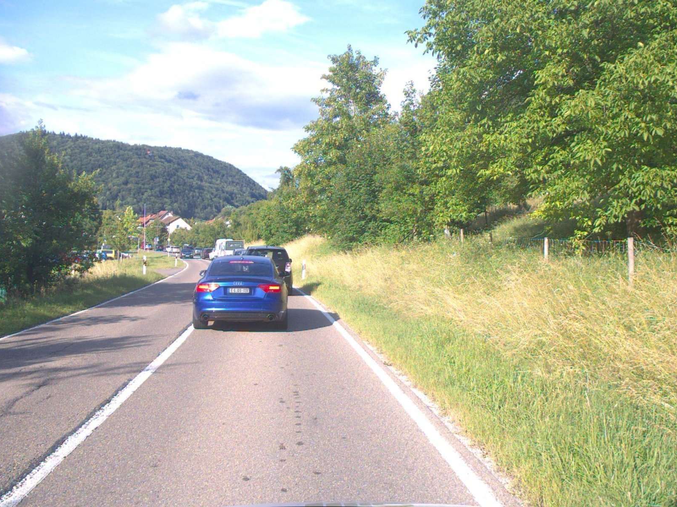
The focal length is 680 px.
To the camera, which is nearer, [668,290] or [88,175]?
[668,290]

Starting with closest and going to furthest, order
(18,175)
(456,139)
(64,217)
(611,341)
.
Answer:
(611,341) < (456,139) < (18,175) < (64,217)

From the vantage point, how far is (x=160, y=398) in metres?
7.03

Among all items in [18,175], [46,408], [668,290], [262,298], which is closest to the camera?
[46,408]

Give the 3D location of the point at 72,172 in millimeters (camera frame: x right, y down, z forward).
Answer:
(-8908, -2603, 22710)

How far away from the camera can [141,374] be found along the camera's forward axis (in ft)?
27.3

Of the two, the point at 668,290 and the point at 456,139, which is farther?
the point at 456,139

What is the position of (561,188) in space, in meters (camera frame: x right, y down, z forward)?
(4.66, -1.30, 14.38)

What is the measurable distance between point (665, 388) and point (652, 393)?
0.13 metres

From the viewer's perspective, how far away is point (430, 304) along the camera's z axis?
1576 centimetres

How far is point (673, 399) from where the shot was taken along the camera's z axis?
5605 mm

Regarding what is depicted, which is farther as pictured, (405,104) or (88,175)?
(405,104)

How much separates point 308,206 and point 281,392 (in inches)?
1702

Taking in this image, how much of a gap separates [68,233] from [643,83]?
17234 millimetres

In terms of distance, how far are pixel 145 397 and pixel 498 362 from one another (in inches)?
167

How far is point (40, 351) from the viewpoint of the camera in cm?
1011

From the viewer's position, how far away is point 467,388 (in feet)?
24.5

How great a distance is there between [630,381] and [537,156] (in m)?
10.2

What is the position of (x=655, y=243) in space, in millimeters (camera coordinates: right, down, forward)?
(6904, -219, 15049)

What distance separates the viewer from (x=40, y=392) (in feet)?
23.7

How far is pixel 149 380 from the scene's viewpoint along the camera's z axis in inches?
313

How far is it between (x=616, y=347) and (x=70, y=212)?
20.0m

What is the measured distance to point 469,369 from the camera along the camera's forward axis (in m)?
8.53
